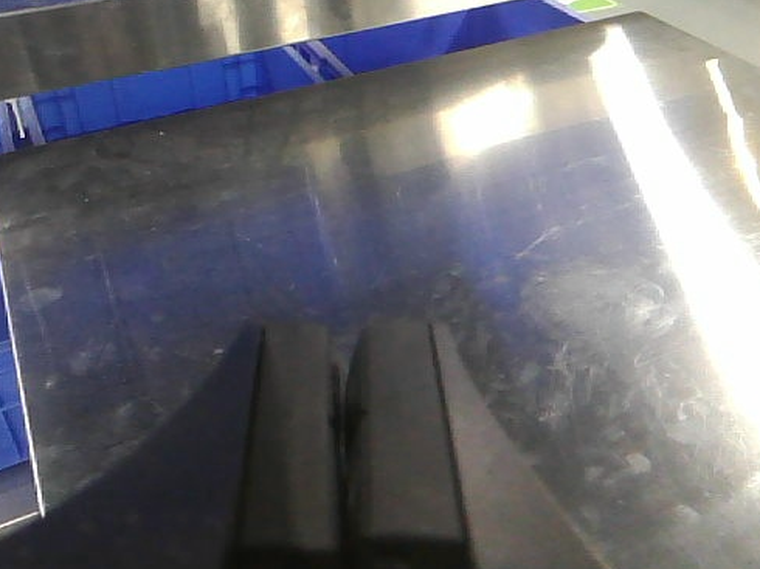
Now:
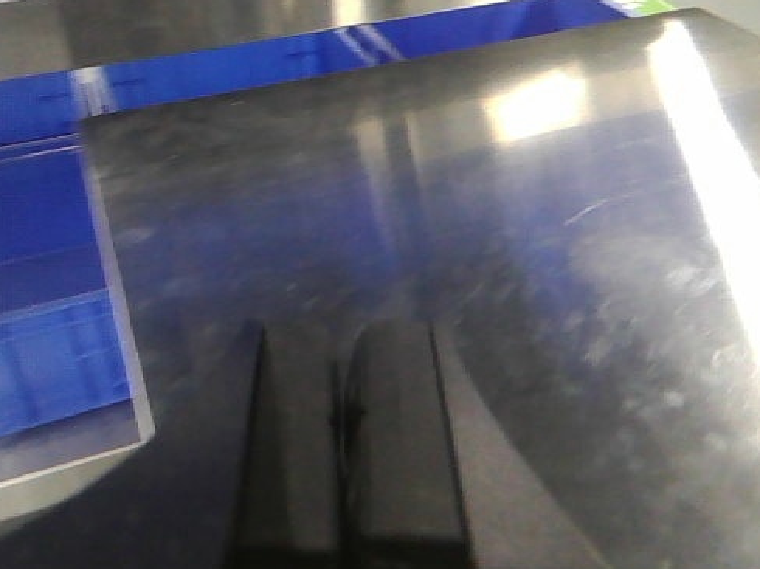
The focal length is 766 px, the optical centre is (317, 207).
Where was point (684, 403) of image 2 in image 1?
[652, 467]
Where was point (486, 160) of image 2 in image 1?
[430, 188]
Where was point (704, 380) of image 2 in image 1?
[671, 437]
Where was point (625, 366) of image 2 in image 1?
[587, 425]
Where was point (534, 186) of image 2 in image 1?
[482, 216]
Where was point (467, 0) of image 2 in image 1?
[407, 14]
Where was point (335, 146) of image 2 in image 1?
[270, 178]
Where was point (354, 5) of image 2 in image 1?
[285, 23]
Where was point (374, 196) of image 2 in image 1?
[312, 234]
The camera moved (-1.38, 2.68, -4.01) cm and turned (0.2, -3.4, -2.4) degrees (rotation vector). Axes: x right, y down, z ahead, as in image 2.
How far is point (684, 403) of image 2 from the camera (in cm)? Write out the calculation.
Match in image 1: (652, 467)
Lens distortion: small
With the camera's turn undone = (652, 467) rotated by (-0.2, 3.4, 2.4) degrees = (696, 493)
Parallax in y = 493 - 403 = 90 px
Pixels from centre = 493 - 207 = 286 px
Depth = (focal length × move down - pixels from centre × move ahead) / parallax = (766 × 2.68 - 286 × (-4.01)) / 90 = (2052.88 - (-1146.86)) / 90 = 3199.74 / 90 = 35.6 cm
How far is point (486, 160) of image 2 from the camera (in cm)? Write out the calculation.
Match in image 1: (430, 188)
Lens distortion: small
With the camera's turn undone = (430, 188) rotated by (-0.2, 3.4, 2.4) degrees = (478, 196)
Parallax in y = 196 - 160 = 36 px
Pixels from centre = 196 - 207 = -11 px
Depth = (focal length × move down - pixels from centre × move ahead) / parallax = (766 × 2.68 - (-11) × (-4.01)) / 36 = (2052.88 - 44.11) / 36 = 2008.77 / 36 = 55.8 cm
